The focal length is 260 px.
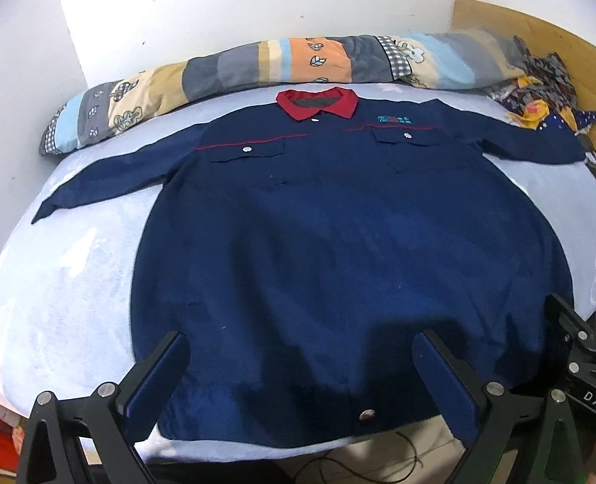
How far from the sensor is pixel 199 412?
0.169 meters

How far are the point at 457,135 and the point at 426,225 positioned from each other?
0.886ft

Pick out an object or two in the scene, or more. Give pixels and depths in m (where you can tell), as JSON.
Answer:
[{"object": "red collar", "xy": [317, 101], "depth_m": 0.524}, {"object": "pale blue bed sheet", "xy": [57, 276]}, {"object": "rolled patchwork quilt", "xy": [271, 66], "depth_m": 0.599}, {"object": "large navy work shirt", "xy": [335, 241], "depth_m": 0.264}, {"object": "crumpled patterned cloth", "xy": [541, 100]}]

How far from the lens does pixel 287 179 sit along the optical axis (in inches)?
13.46

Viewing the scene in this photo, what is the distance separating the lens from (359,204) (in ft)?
0.963

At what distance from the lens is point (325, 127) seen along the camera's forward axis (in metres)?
0.432

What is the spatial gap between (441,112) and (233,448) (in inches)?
25.79

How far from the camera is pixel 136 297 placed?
225 millimetres

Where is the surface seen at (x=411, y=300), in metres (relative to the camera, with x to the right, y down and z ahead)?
(0.103, 0.052, 0.220)

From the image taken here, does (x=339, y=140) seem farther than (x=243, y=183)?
Yes

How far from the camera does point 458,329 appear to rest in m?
0.202

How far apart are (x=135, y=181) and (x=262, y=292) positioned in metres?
0.339

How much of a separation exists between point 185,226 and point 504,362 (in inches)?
15.04

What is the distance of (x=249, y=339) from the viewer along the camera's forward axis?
0.665 feet

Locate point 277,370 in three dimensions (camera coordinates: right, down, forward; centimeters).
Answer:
(-1.6, 9.9, 18.6)

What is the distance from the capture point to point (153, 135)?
54.7 cm

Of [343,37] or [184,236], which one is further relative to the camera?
[343,37]

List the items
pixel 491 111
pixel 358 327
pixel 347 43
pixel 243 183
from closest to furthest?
pixel 358 327 → pixel 243 183 → pixel 491 111 → pixel 347 43
